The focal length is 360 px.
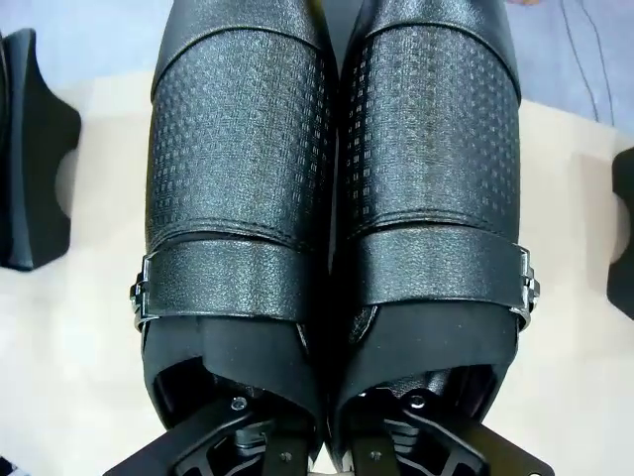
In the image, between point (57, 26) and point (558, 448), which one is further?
point (57, 26)

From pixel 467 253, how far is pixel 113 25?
1778mm

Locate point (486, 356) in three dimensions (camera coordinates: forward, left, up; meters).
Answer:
(0.094, -0.049, -0.033)

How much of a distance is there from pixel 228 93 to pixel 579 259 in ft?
1.158

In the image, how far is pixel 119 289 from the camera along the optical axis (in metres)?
0.340

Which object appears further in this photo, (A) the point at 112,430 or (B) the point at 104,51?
(B) the point at 104,51

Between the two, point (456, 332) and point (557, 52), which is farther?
point (557, 52)

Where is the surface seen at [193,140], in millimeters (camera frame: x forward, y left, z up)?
(109, 40, 33)

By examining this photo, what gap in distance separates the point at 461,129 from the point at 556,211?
0.874 ft

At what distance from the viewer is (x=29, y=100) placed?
0.248 metres

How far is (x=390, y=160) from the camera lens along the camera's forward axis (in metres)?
0.109

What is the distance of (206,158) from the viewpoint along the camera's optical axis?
10.7 cm

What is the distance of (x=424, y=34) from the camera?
10.5 centimetres

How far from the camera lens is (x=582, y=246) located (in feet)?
0.967

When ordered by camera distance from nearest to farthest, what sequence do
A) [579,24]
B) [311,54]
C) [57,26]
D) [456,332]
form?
[456,332], [311,54], [579,24], [57,26]

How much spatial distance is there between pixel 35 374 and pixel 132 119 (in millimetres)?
364

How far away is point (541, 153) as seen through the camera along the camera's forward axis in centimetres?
29.6

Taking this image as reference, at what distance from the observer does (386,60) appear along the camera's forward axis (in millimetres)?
110

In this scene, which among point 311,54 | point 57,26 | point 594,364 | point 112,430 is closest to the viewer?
point 311,54

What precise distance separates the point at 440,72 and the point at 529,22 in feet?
4.915

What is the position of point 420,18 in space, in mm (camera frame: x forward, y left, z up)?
(105, -36, 78)

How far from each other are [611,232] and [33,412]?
774 millimetres

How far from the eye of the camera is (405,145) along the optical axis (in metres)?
0.108
